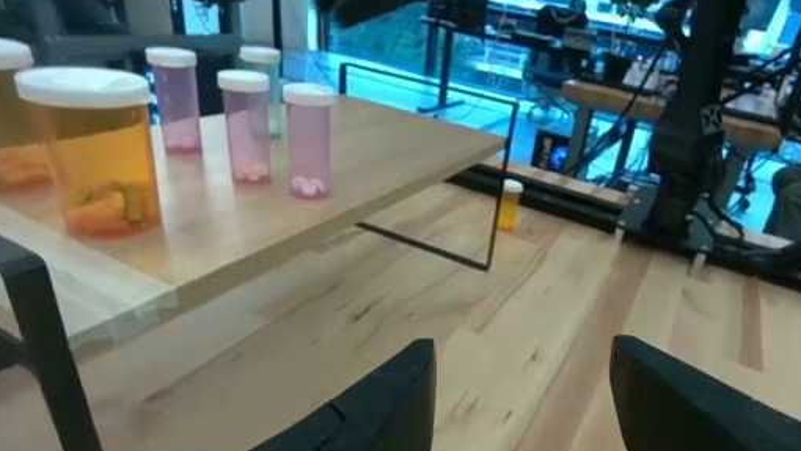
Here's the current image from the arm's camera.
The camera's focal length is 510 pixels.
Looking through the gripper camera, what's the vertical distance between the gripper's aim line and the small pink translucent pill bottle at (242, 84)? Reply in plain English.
For the arm to point straight at the small pink translucent pill bottle at (242, 84), its up/down shift in the gripper's own frame is 5.8 cm up.
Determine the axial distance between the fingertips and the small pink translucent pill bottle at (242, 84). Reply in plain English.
The gripper's remaining advance to be level with the small pink translucent pill bottle at (242, 84) is 20.1 cm.
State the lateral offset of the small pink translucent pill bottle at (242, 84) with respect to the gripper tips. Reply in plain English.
The left/right displacement of the small pink translucent pill bottle at (242, 84) relative to the tool tip is 14.0 cm to the left.
